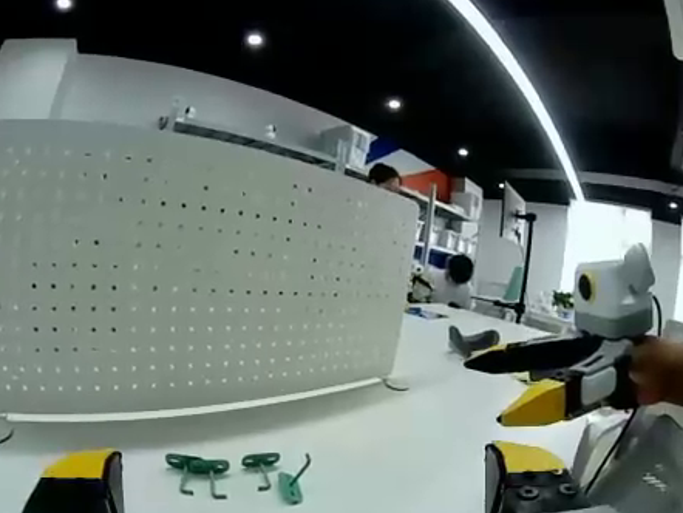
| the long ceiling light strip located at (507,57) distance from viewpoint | 180 cm |
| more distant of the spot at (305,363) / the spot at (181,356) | The spot at (305,363) |
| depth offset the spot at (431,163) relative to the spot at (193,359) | 438 cm |
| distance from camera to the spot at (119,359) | 32 cm |
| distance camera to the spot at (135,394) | 33 cm |
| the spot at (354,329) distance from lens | 57 cm |
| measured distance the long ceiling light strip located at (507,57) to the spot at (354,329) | 232 cm |
